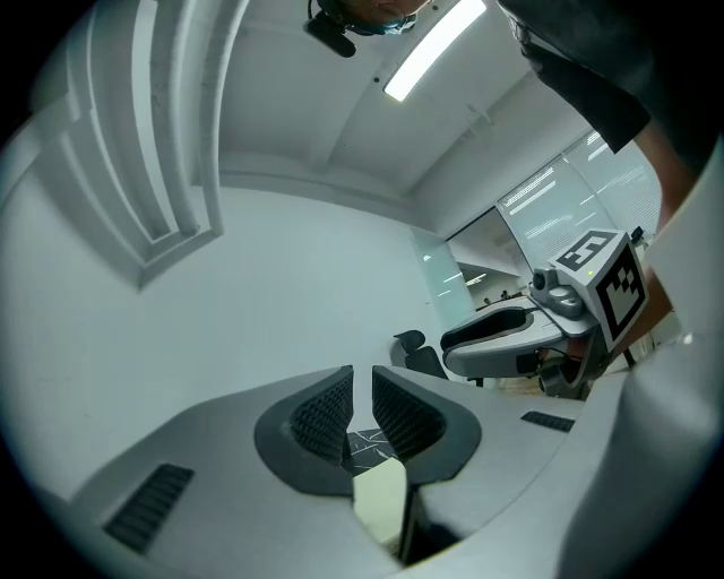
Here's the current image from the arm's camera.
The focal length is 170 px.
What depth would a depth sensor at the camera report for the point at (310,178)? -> About 1.90m.
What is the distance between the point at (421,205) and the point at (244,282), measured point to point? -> Roughly 3.05m in a straight line.
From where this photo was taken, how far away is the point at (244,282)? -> Close to 1.02m.
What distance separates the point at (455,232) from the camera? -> Approximately 2.43m.
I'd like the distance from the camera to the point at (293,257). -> Close to 1.25m.
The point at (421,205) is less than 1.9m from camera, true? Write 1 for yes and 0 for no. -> 0
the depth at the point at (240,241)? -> 1.11m, roughly.
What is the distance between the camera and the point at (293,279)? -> Close to 1.18m.
